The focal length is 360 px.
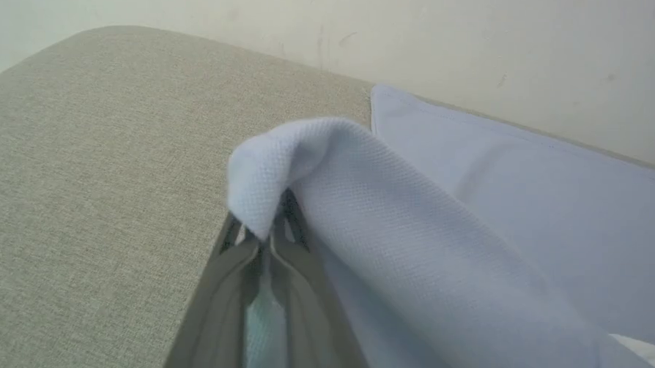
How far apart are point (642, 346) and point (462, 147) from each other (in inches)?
7.07

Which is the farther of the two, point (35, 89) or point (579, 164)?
point (579, 164)

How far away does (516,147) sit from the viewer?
0.371m

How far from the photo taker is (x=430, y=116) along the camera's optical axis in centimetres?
37.8

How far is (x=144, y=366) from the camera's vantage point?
0.161 metres

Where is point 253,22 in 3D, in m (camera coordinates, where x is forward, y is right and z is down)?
(0.552, -0.120, -0.262)

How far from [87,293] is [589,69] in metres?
0.621

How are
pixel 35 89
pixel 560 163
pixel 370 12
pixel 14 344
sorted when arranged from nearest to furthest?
pixel 14 344
pixel 35 89
pixel 560 163
pixel 370 12

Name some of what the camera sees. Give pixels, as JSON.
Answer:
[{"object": "sleeve fabric", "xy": [398, 220]}]

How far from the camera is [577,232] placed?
0.294m

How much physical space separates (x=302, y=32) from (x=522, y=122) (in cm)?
36.4

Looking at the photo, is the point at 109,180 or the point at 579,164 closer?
the point at 109,180

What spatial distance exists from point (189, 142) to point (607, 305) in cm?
29.6

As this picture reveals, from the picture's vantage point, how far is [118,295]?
0.176 meters

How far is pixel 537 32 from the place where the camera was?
49.5 cm

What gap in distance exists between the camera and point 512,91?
0.554m

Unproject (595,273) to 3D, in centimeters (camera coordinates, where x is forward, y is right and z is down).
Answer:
(26.6, 17.6, 5.8)

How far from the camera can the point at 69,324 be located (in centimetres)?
16.3
